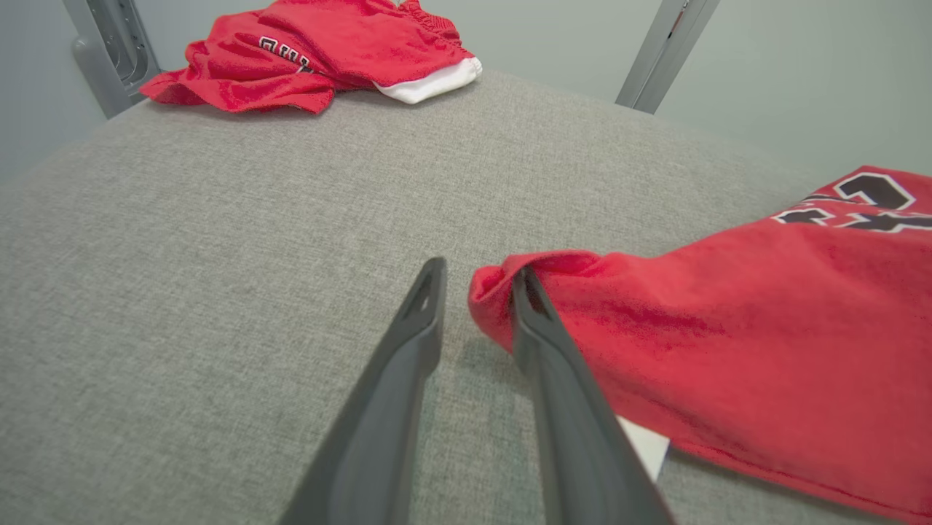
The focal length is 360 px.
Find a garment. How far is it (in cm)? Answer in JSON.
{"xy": [299, 49], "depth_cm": 22.3}
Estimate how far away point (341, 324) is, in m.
0.131
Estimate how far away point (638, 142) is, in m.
0.262
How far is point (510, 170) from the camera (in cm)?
20.6
